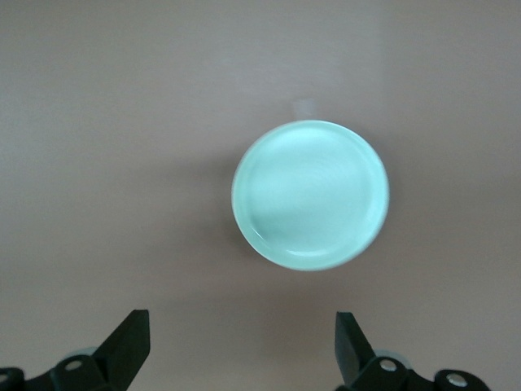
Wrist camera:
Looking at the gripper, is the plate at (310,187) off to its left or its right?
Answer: Right.
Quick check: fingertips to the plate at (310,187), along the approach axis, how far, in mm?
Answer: 228mm.
